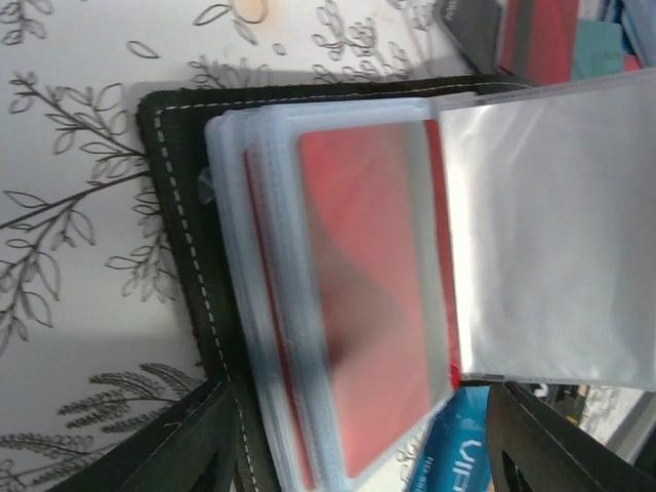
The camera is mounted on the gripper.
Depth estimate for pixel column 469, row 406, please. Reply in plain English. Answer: 17.1 centimeters or so.
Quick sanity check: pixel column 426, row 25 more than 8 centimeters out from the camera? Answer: yes
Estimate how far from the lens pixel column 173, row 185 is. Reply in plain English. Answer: 9.2 centimeters or so.
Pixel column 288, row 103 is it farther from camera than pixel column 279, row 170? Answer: yes
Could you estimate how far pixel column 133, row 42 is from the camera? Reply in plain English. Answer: About 8.8 centimeters.
